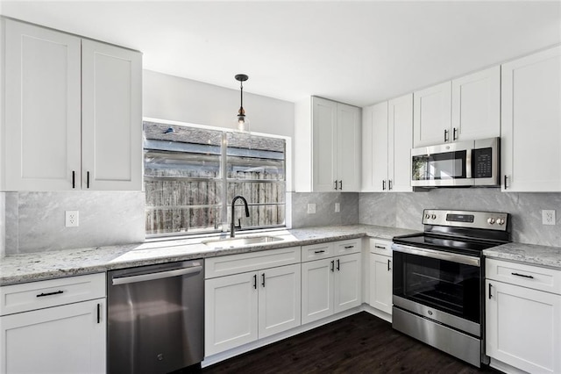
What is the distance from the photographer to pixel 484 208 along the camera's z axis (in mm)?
2729

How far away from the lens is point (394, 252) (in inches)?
110

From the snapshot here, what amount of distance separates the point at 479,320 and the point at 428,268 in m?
0.51

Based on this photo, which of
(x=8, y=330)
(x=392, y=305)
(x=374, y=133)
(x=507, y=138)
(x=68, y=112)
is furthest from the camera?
(x=374, y=133)

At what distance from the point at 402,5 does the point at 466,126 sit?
1.45m

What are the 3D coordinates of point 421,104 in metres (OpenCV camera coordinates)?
(1.42, -0.84, 2.93)

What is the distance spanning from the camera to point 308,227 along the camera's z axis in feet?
11.5

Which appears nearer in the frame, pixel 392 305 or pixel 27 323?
pixel 27 323

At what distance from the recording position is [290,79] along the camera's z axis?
8.80ft

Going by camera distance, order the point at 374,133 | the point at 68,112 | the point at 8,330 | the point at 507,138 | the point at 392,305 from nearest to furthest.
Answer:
1. the point at 8,330
2. the point at 68,112
3. the point at 507,138
4. the point at 392,305
5. the point at 374,133

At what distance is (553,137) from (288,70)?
203 cm

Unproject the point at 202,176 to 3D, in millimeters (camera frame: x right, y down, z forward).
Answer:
(-792, -102, 2928)

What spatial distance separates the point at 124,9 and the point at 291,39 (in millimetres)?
1007

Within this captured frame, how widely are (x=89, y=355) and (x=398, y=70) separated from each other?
304 centimetres

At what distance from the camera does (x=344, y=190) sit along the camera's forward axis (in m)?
3.42

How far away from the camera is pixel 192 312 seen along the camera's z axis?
6.95 ft

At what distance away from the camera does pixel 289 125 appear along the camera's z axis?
338cm

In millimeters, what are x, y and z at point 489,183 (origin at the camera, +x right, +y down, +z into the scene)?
(1687, -25, 2340)

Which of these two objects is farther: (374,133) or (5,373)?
(374,133)

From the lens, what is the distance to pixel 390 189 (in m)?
3.23

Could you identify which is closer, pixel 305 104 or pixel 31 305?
pixel 31 305

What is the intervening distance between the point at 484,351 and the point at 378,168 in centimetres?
192

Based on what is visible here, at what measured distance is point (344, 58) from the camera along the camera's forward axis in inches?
88.7
